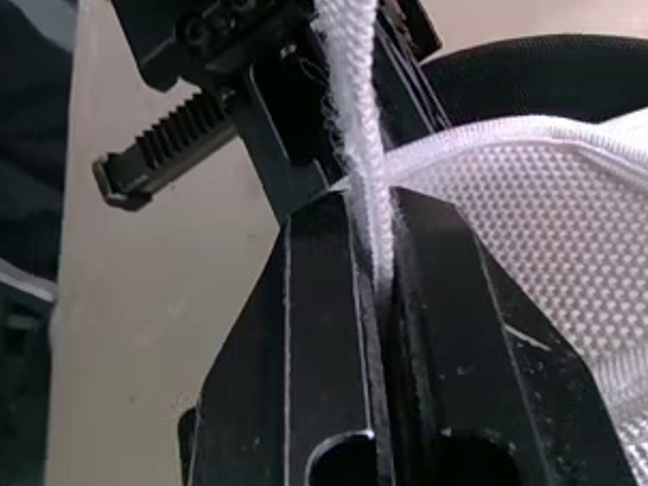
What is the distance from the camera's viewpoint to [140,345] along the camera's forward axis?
0.748ft

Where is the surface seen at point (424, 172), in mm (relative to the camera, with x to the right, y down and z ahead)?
(13, -9, 112)

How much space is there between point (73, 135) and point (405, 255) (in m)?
0.22

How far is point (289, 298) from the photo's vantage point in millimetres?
73

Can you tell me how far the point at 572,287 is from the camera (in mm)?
101

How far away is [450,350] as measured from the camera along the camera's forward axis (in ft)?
0.22

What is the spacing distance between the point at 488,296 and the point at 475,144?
4.6 cm

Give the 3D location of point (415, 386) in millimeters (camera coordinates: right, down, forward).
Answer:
(7, 11, 67)

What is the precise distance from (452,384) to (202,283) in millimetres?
162

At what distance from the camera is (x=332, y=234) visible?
0.268ft

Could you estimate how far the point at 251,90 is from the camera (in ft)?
0.46

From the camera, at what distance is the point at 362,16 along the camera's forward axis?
0.07 meters

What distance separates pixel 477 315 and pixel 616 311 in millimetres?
36

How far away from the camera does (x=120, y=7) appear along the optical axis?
0.14 m

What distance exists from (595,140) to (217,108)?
7.2cm

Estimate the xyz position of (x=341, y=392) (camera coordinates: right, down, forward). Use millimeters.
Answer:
(1, 11, 65)

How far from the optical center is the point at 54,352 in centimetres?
24.8

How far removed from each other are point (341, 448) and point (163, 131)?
11.9cm
